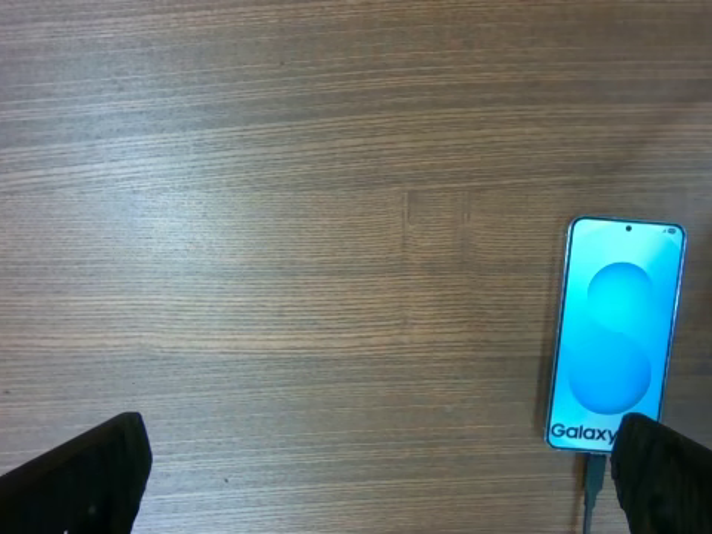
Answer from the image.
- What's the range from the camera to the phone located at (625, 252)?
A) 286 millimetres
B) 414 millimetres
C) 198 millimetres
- A
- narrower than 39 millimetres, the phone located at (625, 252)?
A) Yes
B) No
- B
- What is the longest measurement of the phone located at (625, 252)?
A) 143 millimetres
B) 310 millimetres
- A
